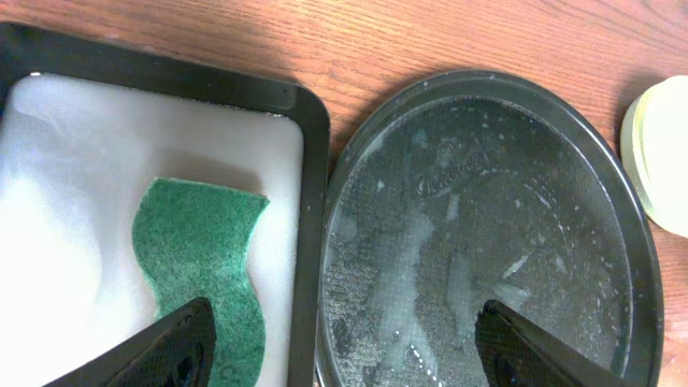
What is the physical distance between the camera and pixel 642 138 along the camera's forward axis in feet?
1.19

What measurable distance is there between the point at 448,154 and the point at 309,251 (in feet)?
0.49

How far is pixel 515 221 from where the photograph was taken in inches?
12.16

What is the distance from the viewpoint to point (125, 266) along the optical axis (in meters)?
0.20

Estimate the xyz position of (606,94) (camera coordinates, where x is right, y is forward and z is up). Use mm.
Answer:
(297, 395, 114)

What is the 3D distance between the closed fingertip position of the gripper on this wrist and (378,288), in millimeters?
162

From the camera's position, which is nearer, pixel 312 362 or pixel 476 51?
pixel 312 362

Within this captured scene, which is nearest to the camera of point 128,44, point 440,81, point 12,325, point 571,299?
point 12,325

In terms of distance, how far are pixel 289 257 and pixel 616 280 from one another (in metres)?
0.33

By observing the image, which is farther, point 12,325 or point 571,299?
point 571,299

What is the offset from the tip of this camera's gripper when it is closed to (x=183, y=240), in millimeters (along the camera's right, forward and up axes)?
(-86, 89, 9)

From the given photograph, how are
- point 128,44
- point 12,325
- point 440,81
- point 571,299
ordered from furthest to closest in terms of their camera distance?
point 571,299, point 440,81, point 128,44, point 12,325

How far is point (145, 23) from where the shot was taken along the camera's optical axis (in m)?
0.23

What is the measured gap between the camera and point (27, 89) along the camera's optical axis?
193mm

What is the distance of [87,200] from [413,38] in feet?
0.90

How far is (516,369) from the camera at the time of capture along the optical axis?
0.08 metres

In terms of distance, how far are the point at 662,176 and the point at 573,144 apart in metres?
0.13

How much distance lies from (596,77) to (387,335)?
0.38 m

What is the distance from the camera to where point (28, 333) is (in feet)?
0.58

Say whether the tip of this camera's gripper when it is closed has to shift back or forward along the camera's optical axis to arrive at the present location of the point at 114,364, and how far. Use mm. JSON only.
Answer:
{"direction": "back", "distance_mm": 35}

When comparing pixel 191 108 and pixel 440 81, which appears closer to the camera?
pixel 191 108

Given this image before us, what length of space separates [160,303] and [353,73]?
0.21 meters

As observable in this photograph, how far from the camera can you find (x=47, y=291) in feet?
0.60

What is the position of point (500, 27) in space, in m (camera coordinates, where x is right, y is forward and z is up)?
(0.155, 0.349, 0.168)

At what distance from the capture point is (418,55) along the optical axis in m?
0.31

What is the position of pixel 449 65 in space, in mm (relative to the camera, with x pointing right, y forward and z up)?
(94, 317, 117)

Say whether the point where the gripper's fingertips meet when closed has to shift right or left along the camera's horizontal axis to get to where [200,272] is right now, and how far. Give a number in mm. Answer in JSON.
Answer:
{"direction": "left", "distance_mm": 77}
